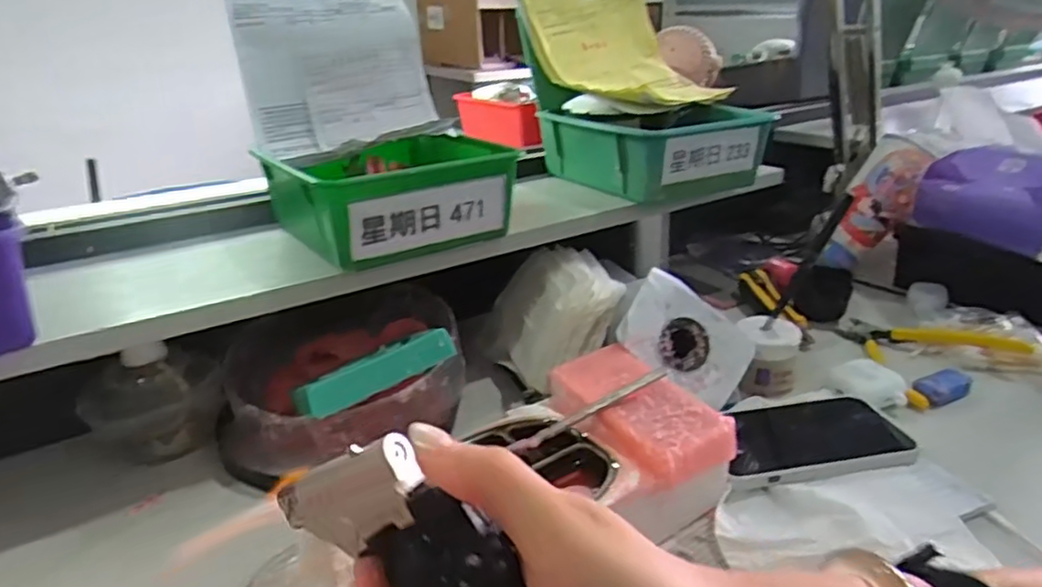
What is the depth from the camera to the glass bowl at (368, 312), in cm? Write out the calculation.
Edges: (218, 438), (465, 373)
Real size across the view ≈ 20.4 cm
Size in pixels = sqrt((465 - 218)^2 + (438 - 373)^2) = 255 px
Focal length ≈ 670 px
Depth = focal length * real size / size in pixels = 670 * 20.4 / 255 = 53.6 cm
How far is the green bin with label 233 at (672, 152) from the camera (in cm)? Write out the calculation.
Edges: (542, 145), (770, 139)
Real size across the view ≈ 22.4 cm
Size in pixels = sqrt((770 - 542)^2 + (145 - 139)^2) = 228 px
Depth = focal length * real size / size in pixels = 670 * 22.4 / 228 = 65.8 cm
